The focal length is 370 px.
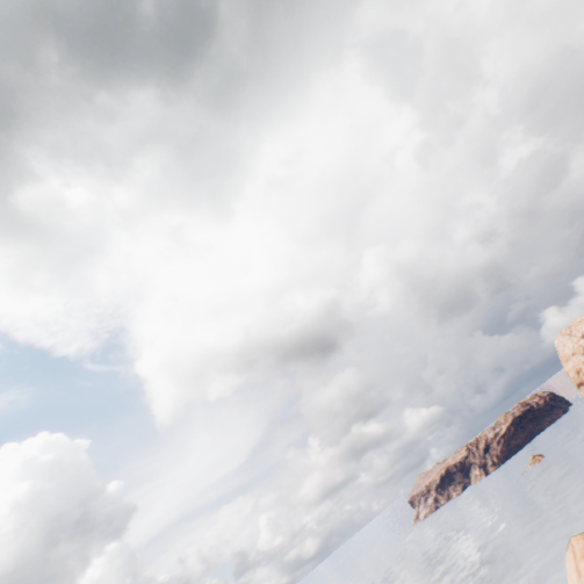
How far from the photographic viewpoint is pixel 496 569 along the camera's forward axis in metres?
75.8

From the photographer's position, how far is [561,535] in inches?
2687

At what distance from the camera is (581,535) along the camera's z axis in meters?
18.3

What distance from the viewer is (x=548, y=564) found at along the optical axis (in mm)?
62473

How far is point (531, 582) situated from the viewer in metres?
61.7
